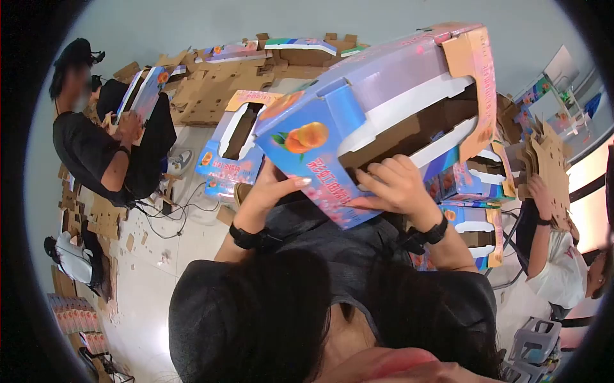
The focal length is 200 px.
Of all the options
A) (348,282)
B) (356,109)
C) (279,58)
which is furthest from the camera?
(279,58)

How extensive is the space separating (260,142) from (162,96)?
93.8 cm

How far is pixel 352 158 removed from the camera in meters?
0.373

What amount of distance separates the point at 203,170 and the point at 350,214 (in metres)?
0.532

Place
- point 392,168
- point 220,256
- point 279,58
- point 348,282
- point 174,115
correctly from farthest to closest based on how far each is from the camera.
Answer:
point 279,58
point 174,115
point 220,256
point 392,168
point 348,282

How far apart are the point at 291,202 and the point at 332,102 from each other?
0.931ft

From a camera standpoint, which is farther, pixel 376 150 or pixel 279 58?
pixel 279 58

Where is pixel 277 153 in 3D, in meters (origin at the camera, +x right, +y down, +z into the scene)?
(-0.056, -0.044, 0.235)

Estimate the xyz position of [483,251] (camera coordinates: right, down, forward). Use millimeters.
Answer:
(621, 239, 535)

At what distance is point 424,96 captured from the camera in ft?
0.725

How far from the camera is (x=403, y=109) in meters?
0.230

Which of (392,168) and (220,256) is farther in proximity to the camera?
(220,256)

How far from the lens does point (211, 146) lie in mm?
611

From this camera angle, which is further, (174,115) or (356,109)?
(174,115)

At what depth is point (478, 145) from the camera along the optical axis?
28.7cm

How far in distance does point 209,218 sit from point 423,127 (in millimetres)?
987

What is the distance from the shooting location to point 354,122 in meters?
0.221

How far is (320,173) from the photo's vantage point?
10.62 inches

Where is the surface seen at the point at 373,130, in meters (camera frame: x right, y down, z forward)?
(0.066, -0.078, 0.243)

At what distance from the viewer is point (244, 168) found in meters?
0.594

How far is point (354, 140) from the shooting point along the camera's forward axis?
0.814 feet

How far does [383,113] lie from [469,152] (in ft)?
0.715

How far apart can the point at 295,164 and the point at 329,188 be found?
68mm
